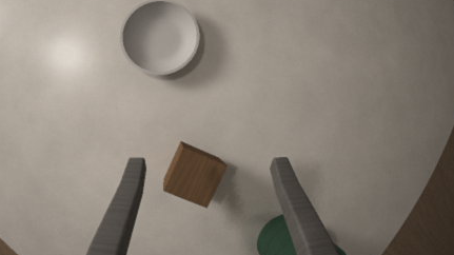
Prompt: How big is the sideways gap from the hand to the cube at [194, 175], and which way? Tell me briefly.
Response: 0.6 cm left, roughly.

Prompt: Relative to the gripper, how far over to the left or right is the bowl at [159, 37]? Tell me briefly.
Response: Looks like 4.5 cm left.

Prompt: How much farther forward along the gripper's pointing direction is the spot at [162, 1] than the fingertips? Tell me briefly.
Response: 20.9 cm in the pointing direction.

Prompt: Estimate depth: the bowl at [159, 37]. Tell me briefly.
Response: Approximately 29.9 cm.

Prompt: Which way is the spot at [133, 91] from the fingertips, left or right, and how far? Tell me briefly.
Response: Looks like 7.4 cm left.

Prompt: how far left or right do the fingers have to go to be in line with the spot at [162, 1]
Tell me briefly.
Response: 4.1 cm left.

